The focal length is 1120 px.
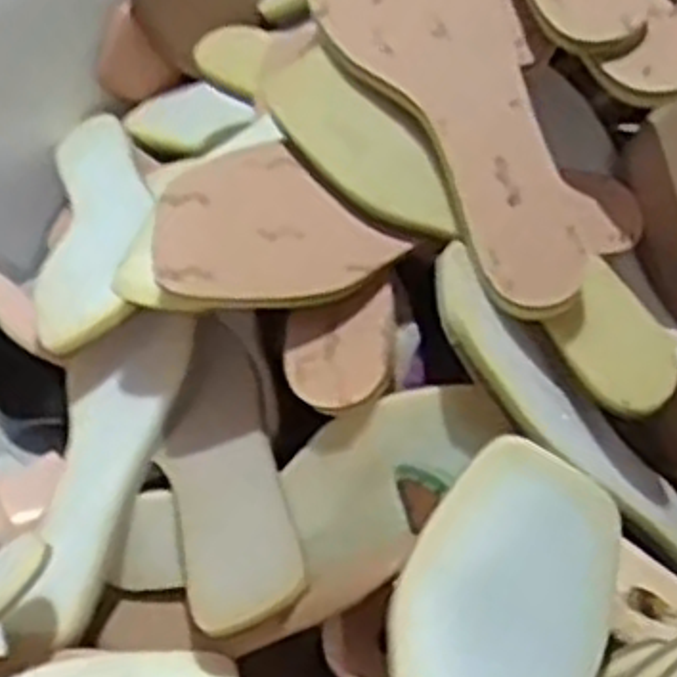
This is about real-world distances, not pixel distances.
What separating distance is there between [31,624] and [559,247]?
1.071ft

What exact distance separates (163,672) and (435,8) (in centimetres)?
34.9

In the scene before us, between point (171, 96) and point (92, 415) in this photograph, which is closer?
point (92, 415)

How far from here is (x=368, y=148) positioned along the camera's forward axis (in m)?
0.558

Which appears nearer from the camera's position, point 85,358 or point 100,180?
point 85,358

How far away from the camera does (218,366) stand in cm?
62.6

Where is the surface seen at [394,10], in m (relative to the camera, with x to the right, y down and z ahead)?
(0.029, -0.163, 0.571)

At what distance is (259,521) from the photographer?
1.755 feet

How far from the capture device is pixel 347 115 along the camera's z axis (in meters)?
0.564

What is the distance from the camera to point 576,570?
428 millimetres

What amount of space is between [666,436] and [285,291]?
22.2 centimetres

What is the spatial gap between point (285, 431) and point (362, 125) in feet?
0.513

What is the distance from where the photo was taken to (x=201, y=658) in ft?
1.718

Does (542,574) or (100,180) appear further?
(100,180)

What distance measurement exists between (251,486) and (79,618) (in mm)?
112

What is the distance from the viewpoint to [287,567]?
51.4cm

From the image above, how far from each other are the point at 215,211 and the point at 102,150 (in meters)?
0.216

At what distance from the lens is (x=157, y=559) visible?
1.936ft

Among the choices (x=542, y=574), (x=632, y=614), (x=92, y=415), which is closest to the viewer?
(x=542, y=574)

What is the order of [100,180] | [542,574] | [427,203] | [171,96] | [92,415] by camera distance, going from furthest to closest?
[171,96] > [100,180] > [92,415] > [427,203] > [542,574]

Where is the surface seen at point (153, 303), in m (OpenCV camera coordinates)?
(-0.090, -0.017, 0.558)

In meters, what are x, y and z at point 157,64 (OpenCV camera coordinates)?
(-0.124, -0.188, 0.799)

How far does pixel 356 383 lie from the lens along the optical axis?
1.739 ft
